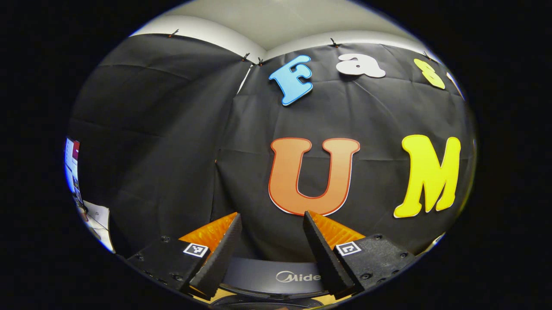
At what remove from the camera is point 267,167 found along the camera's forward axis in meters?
0.475

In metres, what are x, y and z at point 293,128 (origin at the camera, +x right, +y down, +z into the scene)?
(0.064, -0.116, 0.487)

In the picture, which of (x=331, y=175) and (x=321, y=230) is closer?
(x=321, y=230)

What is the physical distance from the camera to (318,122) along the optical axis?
44.4cm

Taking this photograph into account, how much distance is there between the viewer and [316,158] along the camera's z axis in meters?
0.407

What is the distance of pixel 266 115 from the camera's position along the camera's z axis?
565 mm

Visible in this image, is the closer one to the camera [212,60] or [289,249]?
[289,249]

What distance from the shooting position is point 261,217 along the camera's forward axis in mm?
420

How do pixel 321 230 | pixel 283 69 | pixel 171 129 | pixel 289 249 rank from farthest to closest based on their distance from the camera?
pixel 283 69 → pixel 171 129 → pixel 289 249 → pixel 321 230

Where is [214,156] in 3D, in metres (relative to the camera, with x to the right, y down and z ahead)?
(-0.278, 0.000, 0.575)

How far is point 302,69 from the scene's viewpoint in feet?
1.764

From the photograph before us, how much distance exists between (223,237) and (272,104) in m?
0.591

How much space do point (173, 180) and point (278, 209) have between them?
0.449 meters

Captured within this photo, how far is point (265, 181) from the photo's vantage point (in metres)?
0.458

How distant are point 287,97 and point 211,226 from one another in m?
0.584

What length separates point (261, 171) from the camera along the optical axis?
477 millimetres

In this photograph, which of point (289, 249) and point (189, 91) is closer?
point (289, 249)

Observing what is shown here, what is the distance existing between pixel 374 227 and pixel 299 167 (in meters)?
0.321

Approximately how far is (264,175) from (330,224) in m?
0.369

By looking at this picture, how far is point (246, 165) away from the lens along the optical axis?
0.504 metres

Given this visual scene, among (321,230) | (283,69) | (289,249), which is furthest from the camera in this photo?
(283,69)

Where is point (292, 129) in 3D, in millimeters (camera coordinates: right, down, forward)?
(61, -109, 485)

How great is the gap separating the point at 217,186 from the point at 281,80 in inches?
25.25
